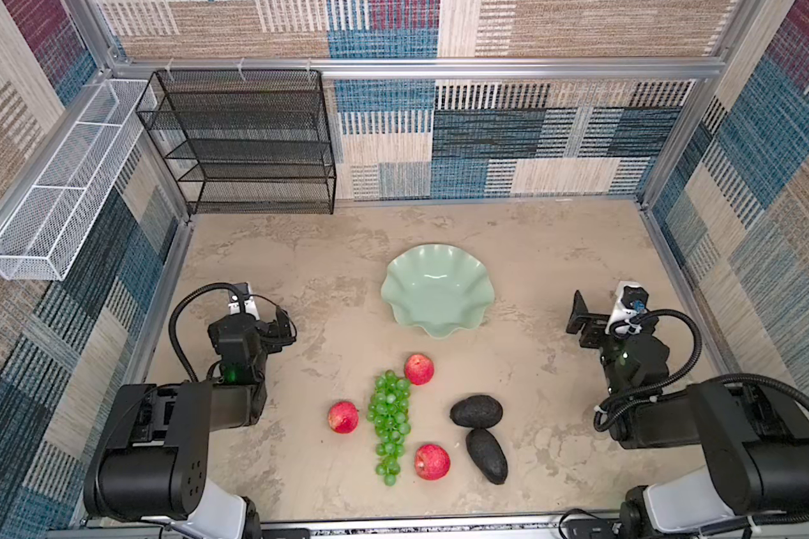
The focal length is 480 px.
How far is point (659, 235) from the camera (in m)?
1.22
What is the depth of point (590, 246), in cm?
114.3
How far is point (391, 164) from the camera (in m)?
1.19
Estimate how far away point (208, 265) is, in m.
1.13
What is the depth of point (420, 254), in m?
1.06
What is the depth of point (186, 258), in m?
1.14
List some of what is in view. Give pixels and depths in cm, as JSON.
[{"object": "green fake grape bunch", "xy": [389, 409], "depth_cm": 85.1}, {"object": "black wire shelf rack", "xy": [234, 142], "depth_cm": 112.9}]
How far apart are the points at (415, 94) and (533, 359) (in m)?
0.61
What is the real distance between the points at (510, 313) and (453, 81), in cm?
50.5
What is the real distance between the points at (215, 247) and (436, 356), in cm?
59.5
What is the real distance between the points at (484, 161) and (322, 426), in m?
0.71
